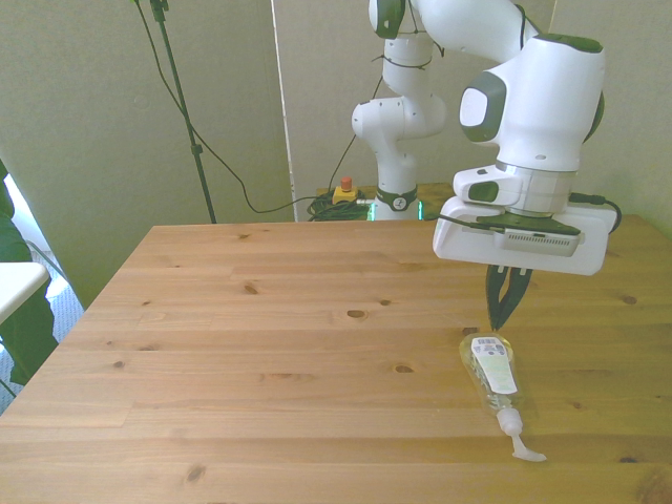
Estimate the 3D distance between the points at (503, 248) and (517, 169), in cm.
9.9
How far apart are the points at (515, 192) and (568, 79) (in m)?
0.118
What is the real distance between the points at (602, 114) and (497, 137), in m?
0.147
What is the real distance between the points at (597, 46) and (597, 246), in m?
0.214
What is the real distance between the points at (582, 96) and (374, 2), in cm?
50.1
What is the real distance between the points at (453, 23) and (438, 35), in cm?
3.1
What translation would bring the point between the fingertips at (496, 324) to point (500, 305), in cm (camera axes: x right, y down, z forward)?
-0.4, -3.0, -2.4
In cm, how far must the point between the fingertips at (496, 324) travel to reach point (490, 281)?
6.5
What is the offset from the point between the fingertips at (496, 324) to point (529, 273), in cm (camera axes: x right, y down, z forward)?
2.4, -7.2, -4.6
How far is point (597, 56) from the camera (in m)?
0.401
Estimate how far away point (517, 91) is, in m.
0.438
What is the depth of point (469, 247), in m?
0.506
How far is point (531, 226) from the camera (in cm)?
48.7
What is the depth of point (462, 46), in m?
0.642
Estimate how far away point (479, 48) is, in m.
0.636
